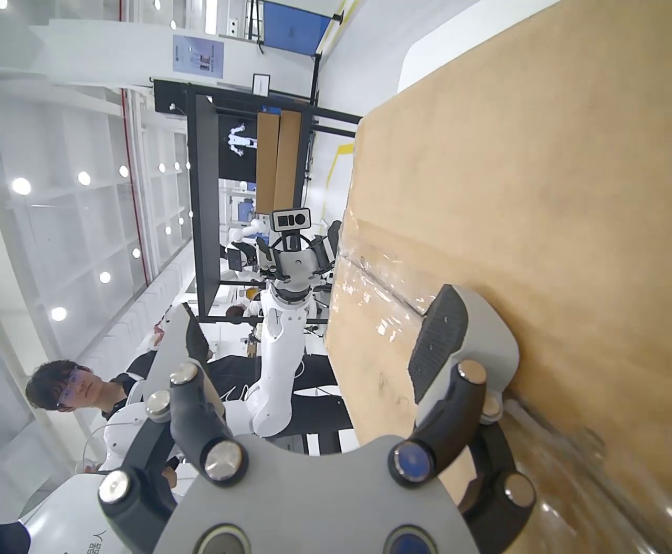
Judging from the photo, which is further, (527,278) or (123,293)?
(123,293)

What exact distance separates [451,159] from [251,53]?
3981 millimetres

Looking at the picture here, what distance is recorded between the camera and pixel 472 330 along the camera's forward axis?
0.261 ft

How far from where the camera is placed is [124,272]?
4526 mm

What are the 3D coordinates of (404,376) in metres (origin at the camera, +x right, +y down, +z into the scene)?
(0.046, 0.063, 0.159)

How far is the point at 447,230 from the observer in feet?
0.41

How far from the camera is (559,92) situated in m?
0.07

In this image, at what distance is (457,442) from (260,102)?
0.84 meters

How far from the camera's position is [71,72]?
9.045ft

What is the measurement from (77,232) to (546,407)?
5.13 metres

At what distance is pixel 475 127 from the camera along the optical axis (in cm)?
10.9

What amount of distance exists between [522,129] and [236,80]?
3950 millimetres

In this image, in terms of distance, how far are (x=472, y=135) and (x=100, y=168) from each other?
18.261 feet

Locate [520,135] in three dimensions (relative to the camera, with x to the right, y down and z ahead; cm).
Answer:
(7.0, -5.1, 9.0)

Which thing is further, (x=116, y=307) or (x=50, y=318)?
(x=116, y=307)

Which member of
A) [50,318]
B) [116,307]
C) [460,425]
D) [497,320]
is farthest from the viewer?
[116,307]

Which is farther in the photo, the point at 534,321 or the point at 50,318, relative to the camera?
the point at 50,318

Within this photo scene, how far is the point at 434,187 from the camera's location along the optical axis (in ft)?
0.44

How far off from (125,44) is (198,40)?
871 mm

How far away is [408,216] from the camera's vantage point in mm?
156

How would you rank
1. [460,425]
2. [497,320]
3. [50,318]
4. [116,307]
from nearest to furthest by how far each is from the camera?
[460,425] → [497,320] → [50,318] → [116,307]

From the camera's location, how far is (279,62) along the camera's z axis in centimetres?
306.4

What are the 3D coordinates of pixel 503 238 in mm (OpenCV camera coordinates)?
(67, -14, 97)
